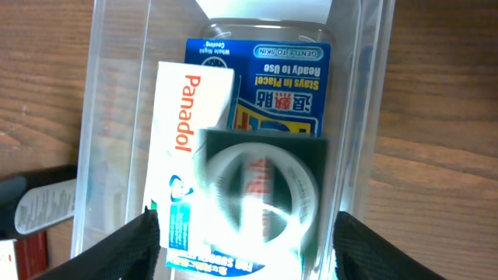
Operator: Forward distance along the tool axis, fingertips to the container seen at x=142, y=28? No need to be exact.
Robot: about 3 inches
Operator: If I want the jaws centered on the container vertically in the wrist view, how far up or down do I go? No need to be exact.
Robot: up by 3 inches
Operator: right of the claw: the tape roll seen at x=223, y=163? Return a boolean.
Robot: false
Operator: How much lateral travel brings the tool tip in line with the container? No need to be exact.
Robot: left by 2 inches
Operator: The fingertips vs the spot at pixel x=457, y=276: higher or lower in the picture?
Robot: higher
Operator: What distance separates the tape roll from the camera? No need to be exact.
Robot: about 6 inches
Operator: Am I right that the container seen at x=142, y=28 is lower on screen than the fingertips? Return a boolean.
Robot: false
